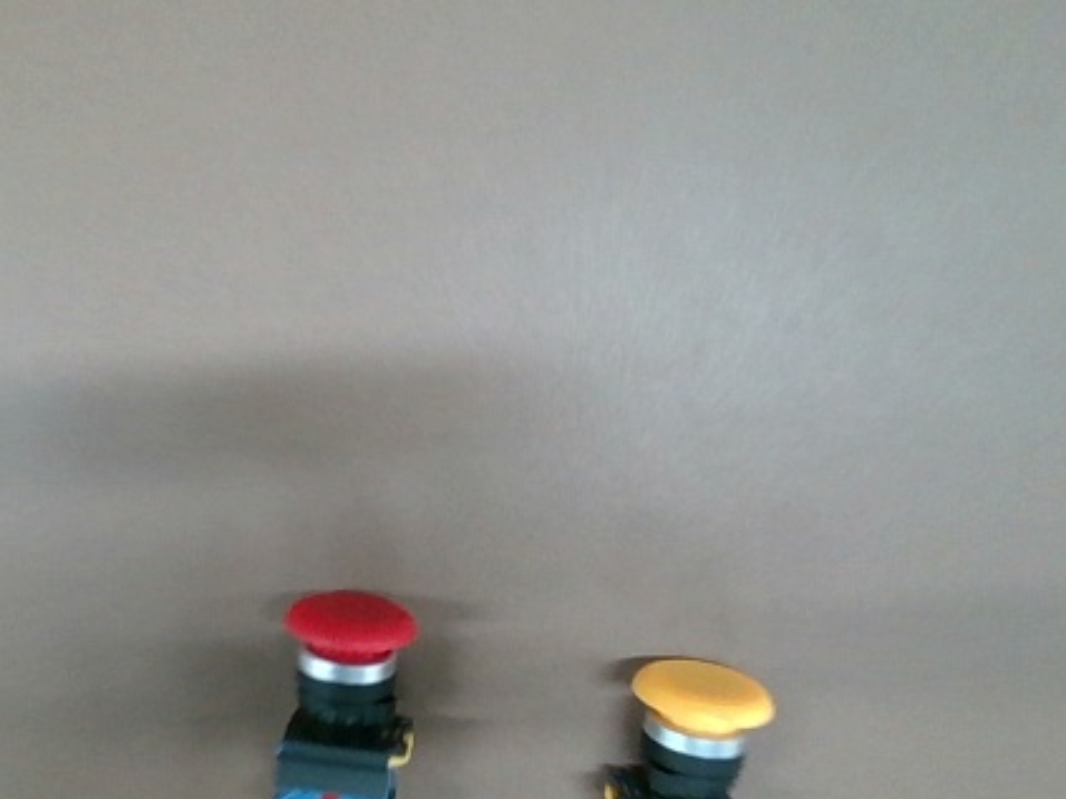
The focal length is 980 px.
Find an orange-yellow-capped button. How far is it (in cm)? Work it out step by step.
Position in the image: (709, 699)
Endpoints: (632, 685), (773, 713)
Apparent size = sqrt((773 - 632)^2 + (713 - 685)^2) = 144 px
Real size ≈ 3.9 cm
Depth = focal length * real size / apparent size = 980 * 3.9 / 144 = 26.5 cm
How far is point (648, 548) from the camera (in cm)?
29.3
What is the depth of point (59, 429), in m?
0.302
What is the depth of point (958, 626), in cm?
28.8
